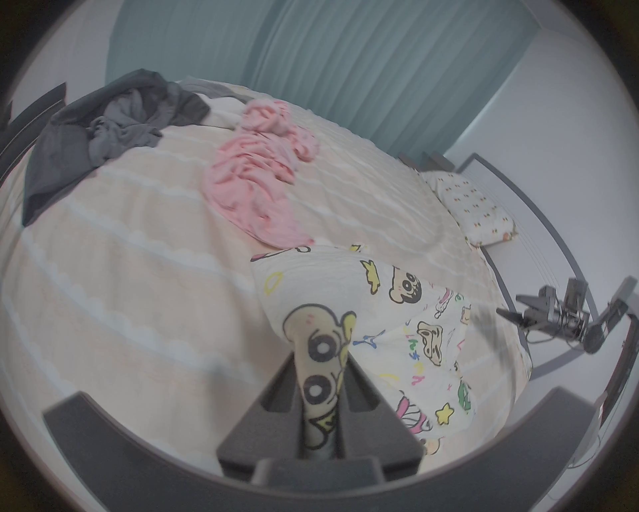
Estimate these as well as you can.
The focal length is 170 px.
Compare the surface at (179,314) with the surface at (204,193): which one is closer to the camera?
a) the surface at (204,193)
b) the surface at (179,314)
b) the surface at (179,314)
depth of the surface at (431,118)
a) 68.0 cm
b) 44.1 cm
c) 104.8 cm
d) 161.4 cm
c) 104.8 cm
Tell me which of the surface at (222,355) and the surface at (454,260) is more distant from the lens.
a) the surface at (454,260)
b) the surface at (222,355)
a) the surface at (454,260)
